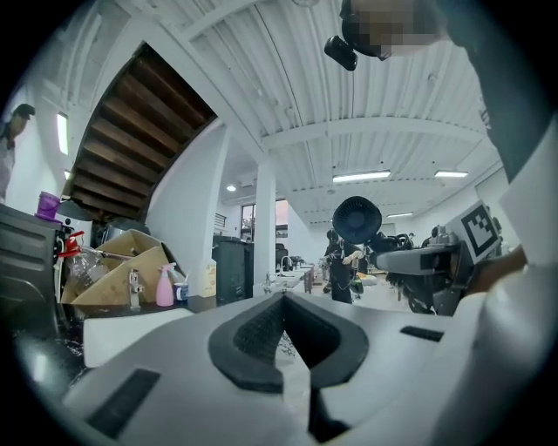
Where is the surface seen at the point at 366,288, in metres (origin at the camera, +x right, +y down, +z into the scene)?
(2.614, 1.943, 3.377)

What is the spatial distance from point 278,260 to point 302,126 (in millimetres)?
2335

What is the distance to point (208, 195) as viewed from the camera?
112.2 centimetres

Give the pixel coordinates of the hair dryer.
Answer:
(356, 218)

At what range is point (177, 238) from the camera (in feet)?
3.85

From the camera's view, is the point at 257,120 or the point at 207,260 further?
the point at 257,120

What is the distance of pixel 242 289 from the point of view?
147.6 cm

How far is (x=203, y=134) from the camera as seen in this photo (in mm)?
1478

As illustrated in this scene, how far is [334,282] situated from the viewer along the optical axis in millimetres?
1764

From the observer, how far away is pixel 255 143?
163.8 cm

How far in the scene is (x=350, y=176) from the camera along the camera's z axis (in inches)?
84.76

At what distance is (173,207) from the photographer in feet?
4.40

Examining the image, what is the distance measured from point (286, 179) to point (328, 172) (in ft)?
3.11

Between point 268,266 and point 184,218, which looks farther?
point 268,266

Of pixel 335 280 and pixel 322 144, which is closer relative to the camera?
pixel 335 280

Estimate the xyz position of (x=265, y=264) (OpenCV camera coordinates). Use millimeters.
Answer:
(-204, 512, 1675)

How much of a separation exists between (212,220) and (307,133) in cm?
166.3

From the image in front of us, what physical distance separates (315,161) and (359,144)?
2.877 ft
